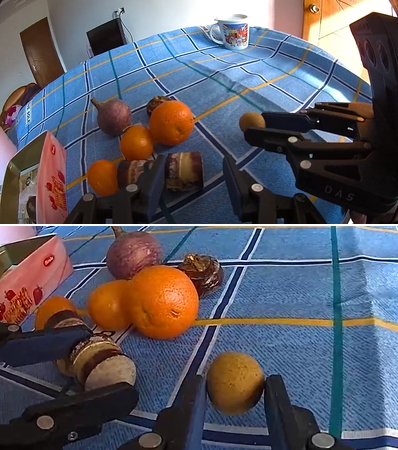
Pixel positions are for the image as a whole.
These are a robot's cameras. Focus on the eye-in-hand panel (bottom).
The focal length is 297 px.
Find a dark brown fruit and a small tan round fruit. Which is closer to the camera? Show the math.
Dark brown fruit: at (203, 271), depth ≈ 21.7 cm
Small tan round fruit: at (235, 383), depth ≈ 11.4 cm
Depths: 11.4 < 21.7
Closer: small tan round fruit
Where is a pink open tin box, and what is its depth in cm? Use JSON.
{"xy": [22, 274], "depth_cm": 22.9}
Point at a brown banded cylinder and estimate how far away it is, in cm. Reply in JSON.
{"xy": [102, 359], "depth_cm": 13.5}
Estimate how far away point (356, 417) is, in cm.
11.9
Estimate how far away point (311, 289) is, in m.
0.204
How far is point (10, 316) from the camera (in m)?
0.217
